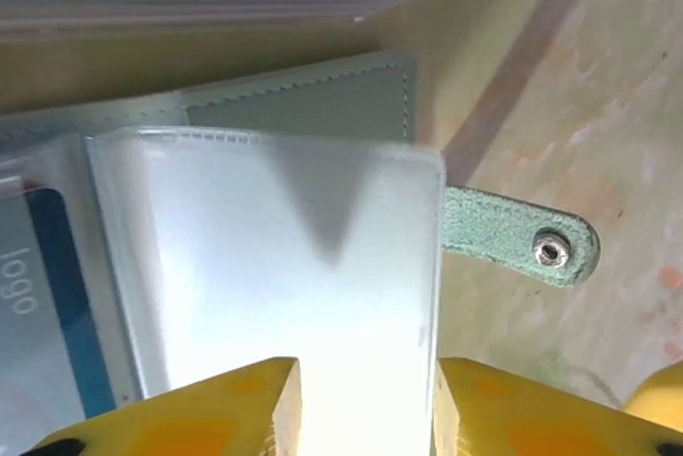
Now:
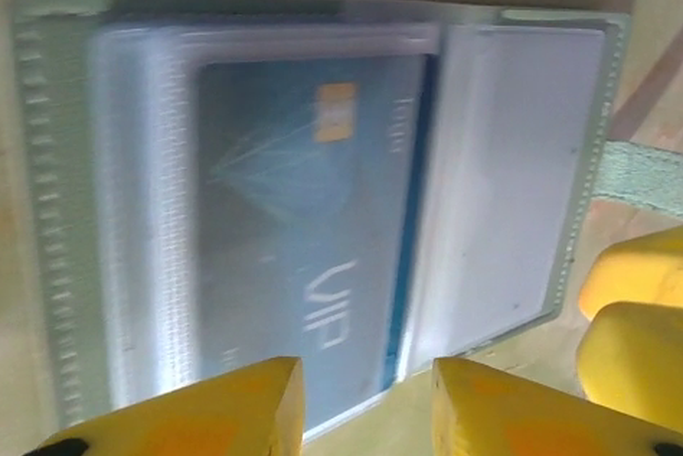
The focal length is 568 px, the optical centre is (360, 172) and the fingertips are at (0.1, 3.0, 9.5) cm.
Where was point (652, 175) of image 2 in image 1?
[485, 223]
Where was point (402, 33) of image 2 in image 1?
out of view
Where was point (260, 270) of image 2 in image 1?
out of view
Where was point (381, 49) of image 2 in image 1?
out of view
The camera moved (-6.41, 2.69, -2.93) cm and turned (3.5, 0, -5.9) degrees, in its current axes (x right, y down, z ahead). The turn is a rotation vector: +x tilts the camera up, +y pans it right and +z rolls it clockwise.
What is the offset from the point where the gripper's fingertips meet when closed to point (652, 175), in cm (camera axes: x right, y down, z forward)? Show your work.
Match in image 1: (485, 223)
Lens distortion: small
Without the rotation = (485, 223) rotated by (-3.5, 0, 5.9) degrees = (478, 271)
Shift in x = 478 - 652 = -174 px
Pixels from centre = 478 - 360 = 118 px
Depth = (focal length · move right - pixels from centre · move ahead) / shift = (568 · (-6.41) - 118 · (-2.93)) / (-174) = (-3640.88 - (-345.74)) / (-174) = -3295.14 / (-174) = 18.9 cm
Right of the camera = (x - centre x) · depth / focal length = (652 - 360) · 18.9 / 568 = 9.7 cm
Down from the camera = (y - centre y) · depth / focal length = (175 - 172) · 18.9 / 568 = 0.1 cm
Offset = (right, down, depth) - fingertips = (9.7, 0.1, 18.9) - (0.1, 3.0, 9.5) = (9.6, -2.9, 9.4) cm
Between the fingers? no
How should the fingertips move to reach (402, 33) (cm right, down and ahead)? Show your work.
Match in image 1: out of view, so can't triangulate
Depth ≈ 11.1 cm
Right of the camera = (x - centre x) · depth / focal length = (402 - 360) · 11.1 / 568 = 0.8 cm
Down from the camera = (y - centre y) · depth / focal length = (33 - 172) · 11.1 / 568 = -2.7 cm
Offset = (right, down, depth) - fingertips = (0.8, -2.7, 11.1) - (0.1, 3.0, 9.5) = (0.7, -5.7, 1.6) cm
Between the fingers? no
